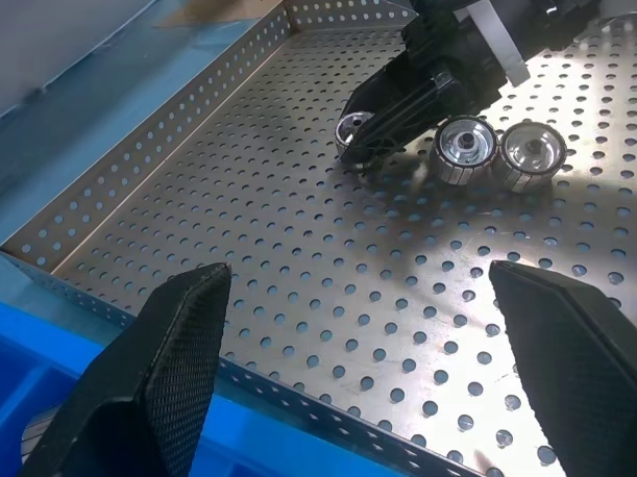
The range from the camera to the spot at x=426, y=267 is 215 millimeters.
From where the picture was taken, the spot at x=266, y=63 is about 449 millimeters away.
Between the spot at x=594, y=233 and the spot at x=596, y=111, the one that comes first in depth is the spot at x=594, y=233.
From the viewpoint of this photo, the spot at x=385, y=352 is 190 millimeters away.
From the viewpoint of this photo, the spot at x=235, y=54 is 415 millimeters away.
